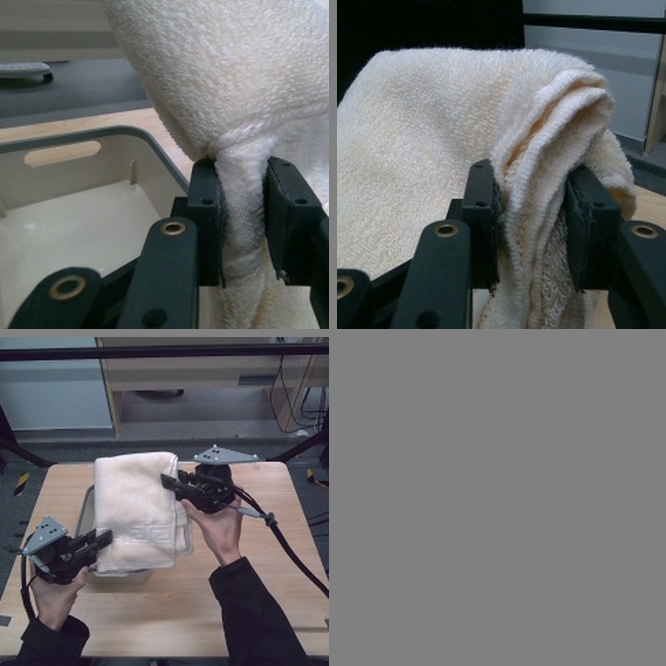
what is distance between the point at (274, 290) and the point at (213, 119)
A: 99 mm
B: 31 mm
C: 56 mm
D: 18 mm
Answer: C
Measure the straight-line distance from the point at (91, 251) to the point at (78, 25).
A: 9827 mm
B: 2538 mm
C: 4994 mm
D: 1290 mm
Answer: D
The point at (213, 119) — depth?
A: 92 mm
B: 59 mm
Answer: A
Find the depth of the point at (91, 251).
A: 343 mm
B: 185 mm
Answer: A
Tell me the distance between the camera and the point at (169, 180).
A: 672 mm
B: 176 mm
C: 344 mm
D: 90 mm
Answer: C
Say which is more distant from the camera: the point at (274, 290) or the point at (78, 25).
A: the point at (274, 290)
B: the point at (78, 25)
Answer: B
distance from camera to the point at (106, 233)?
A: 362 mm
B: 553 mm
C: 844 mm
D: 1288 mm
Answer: A
